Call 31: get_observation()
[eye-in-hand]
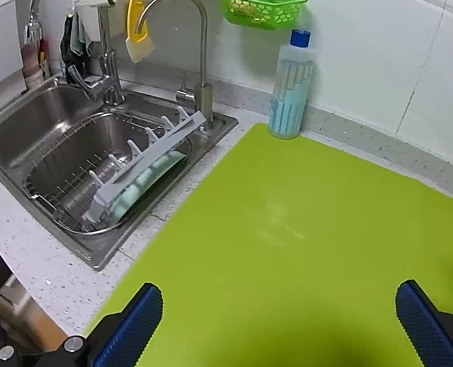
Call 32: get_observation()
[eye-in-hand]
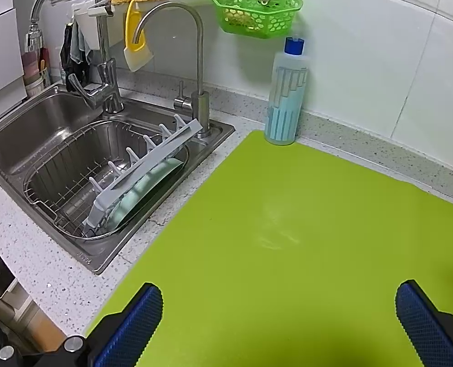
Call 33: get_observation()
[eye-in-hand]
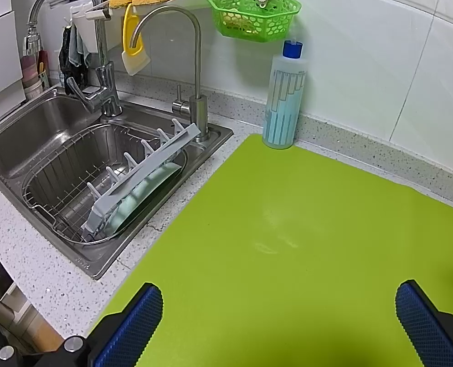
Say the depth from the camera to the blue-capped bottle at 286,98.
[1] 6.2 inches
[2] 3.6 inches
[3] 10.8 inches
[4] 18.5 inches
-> [4] 18.5 inches
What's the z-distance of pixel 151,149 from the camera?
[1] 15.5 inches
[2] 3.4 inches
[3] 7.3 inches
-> [1] 15.5 inches
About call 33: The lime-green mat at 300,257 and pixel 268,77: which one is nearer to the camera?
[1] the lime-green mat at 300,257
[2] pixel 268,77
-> [1] the lime-green mat at 300,257
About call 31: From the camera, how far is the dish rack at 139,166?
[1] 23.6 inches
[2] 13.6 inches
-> [2] 13.6 inches
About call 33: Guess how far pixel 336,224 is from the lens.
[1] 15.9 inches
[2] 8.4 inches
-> [1] 15.9 inches
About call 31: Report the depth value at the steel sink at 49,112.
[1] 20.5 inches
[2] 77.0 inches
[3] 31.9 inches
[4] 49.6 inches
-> [3] 31.9 inches
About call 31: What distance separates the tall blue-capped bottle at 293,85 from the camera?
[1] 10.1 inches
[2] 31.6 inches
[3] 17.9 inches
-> [3] 17.9 inches
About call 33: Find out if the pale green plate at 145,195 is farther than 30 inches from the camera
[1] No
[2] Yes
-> [1] No
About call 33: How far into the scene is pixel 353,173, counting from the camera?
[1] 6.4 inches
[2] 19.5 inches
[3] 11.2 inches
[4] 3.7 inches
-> [2] 19.5 inches
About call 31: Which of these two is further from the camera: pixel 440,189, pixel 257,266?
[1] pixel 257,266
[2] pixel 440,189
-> [2] pixel 440,189
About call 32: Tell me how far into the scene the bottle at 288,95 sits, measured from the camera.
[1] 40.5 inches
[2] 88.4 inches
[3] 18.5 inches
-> [3] 18.5 inches
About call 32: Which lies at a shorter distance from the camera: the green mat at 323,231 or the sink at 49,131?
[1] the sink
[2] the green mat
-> [2] the green mat
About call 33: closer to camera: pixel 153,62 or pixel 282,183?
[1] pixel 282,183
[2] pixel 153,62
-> [1] pixel 282,183
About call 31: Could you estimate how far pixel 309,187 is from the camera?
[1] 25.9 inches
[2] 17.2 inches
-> [2] 17.2 inches
